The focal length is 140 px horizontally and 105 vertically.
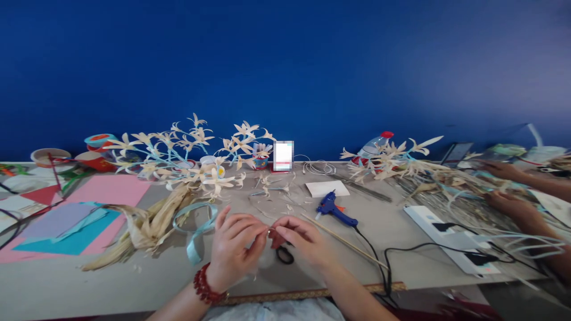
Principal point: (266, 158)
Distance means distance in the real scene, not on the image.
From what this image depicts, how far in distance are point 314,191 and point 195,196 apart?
1.313 feet

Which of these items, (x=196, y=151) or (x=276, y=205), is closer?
(x=276, y=205)

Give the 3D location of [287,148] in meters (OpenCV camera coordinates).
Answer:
(0.080, -0.052, 0.526)

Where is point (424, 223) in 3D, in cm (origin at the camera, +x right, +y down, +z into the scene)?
(45.4, 24.7, 39.9)

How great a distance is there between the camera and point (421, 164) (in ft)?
1.20

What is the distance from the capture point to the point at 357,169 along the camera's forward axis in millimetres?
522

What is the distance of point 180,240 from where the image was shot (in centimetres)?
35.1

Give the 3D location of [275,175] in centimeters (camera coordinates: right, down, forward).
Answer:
(3.7, 8.8, 55.0)

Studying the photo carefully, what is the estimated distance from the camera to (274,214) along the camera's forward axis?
41.4cm

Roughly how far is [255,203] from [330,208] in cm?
22.9

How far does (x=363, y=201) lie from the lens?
1.557 feet

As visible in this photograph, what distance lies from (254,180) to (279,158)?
143mm

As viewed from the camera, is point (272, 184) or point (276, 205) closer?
point (276, 205)

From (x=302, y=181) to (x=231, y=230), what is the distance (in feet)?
1.19

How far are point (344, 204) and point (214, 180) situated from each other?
17.22 inches

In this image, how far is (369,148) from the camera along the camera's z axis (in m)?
0.54

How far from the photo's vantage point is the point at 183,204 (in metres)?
0.42

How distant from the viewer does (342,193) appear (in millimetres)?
489

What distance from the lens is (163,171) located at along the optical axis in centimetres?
30.3

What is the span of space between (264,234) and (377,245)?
340 mm
